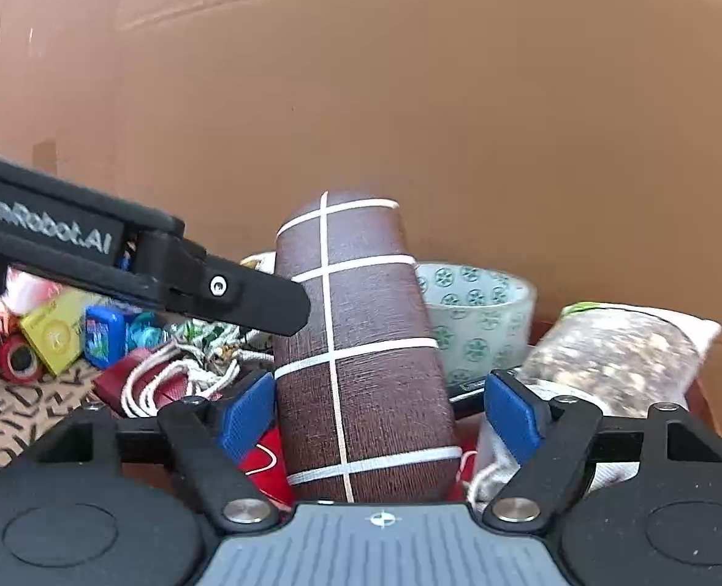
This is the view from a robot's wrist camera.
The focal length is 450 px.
Say the depth of the surface at <263, 218>.
=> Approximately 0.388 meters
Does the surface at <153, 20> fall at a range of less than 0.3 meters from the camera?
=> No
camera-to-surface at <477, 240> minus camera-to-surface at <613, 133>?
=> Approximately 0.065 meters
